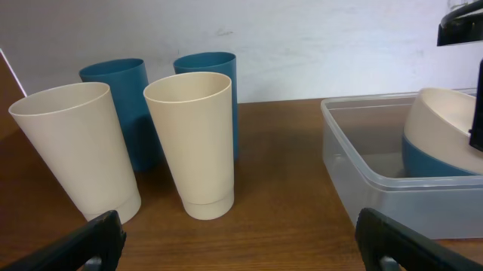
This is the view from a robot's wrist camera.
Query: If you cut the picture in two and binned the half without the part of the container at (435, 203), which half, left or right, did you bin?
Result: left
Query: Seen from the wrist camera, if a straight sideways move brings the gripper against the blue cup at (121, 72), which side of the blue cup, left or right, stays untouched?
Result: left
